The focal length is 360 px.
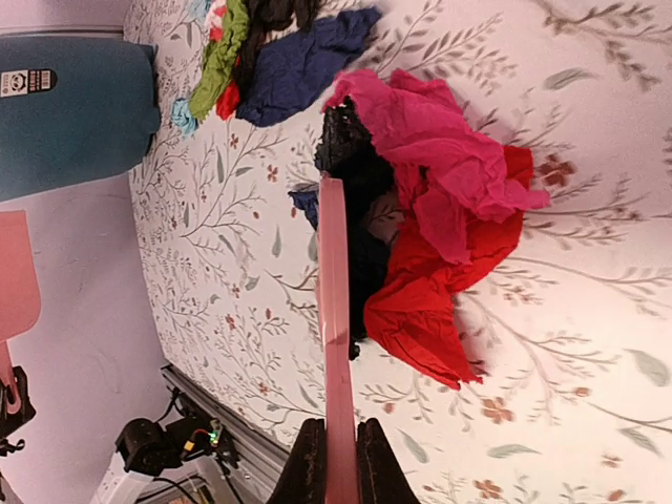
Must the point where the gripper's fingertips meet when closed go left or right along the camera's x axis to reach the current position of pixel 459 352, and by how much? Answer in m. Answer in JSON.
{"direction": "right", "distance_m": 0.058}

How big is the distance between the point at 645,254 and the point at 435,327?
0.101 metres

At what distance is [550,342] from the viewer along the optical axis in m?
0.139

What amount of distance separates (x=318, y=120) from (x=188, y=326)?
0.372 meters

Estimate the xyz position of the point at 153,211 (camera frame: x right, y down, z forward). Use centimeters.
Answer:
(-27.6, -5.8, 48.8)

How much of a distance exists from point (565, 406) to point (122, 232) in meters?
0.742

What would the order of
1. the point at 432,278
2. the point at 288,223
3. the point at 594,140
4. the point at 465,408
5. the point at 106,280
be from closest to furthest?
the point at 594,140 < the point at 432,278 < the point at 465,408 < the point at 288,223 < the point at 106,280

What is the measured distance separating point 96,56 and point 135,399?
653mm

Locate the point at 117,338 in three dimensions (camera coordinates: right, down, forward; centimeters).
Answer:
(-44.8, 17.9, 61.9)

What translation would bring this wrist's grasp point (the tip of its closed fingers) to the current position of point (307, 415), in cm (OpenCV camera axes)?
(-2.8, 9.3, 19.9)

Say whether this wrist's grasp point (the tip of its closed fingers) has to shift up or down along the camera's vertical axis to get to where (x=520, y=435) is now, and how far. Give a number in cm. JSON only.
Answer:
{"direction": "down", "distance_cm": 4.5}

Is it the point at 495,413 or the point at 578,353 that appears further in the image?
the point at 495,413

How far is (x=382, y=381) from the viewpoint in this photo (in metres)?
0.219

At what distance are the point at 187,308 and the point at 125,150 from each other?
230mm

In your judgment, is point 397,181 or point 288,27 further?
point 288,27

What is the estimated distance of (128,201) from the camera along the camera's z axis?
64.0 centimetres

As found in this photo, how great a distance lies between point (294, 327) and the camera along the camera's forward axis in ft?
0.906

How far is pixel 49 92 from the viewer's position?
0.933 feet

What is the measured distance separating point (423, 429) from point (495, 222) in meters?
0.140

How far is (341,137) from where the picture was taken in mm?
165

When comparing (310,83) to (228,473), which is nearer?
(310,83)

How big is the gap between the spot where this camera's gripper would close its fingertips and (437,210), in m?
0.096

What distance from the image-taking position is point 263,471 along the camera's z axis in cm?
40.8

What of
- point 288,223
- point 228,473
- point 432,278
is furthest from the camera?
point 228,473

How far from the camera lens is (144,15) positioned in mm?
441

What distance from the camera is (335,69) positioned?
0.612 feet

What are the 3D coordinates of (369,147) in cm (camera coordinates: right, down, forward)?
(1.5, -4.9, 16.5)
